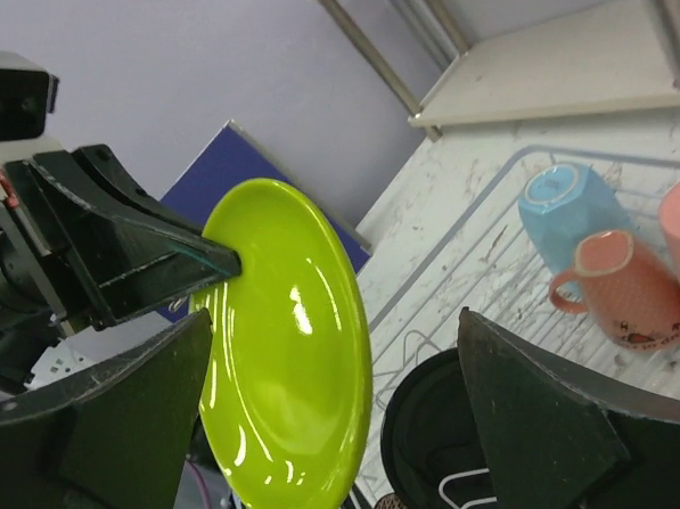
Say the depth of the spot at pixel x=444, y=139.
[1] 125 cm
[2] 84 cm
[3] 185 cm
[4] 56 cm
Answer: [2] 84 cm
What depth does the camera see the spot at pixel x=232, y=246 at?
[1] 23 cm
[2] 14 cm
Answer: [1] 23 cm
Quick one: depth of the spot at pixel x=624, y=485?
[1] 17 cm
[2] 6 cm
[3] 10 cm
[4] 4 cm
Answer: [2] 6 cm
